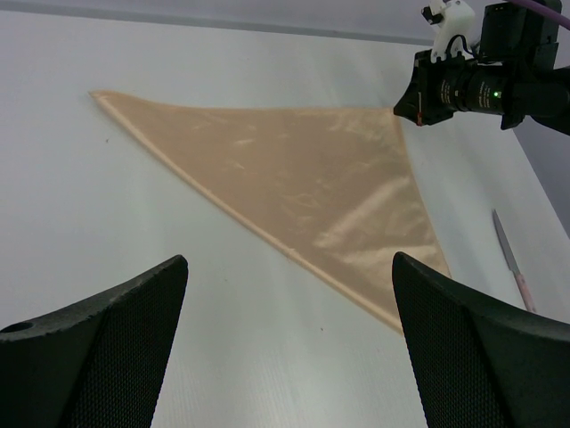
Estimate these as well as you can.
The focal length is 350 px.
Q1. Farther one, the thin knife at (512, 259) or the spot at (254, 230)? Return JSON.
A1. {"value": "thin knife at (512, 259)"}

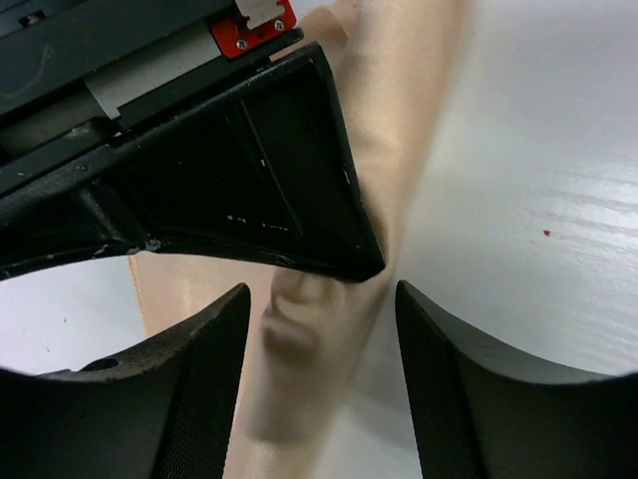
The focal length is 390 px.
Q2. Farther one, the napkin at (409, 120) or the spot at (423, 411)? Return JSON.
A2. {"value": "napkin at (409, 120)"}

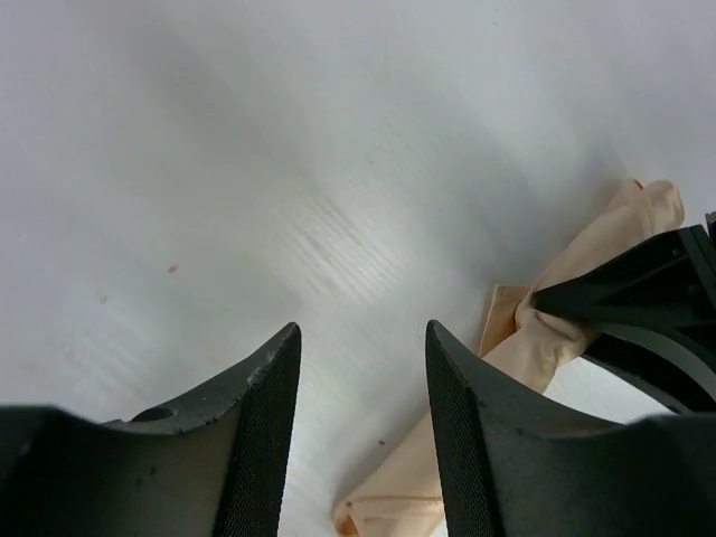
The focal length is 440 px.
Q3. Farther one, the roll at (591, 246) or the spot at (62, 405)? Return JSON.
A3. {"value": "roll at (591, 246)"}

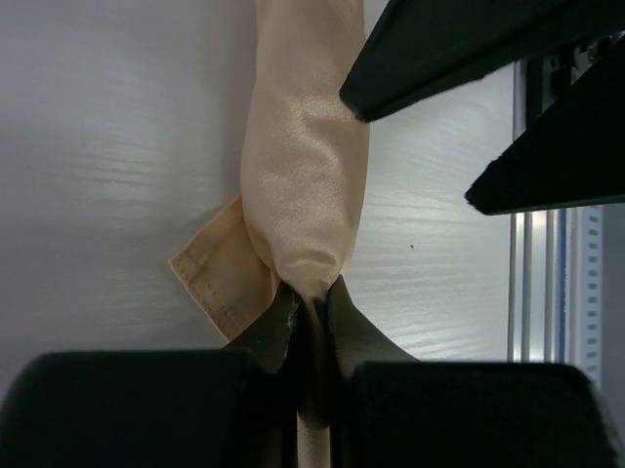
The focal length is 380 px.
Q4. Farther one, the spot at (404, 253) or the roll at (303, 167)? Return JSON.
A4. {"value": "spot at (404, 253)"}

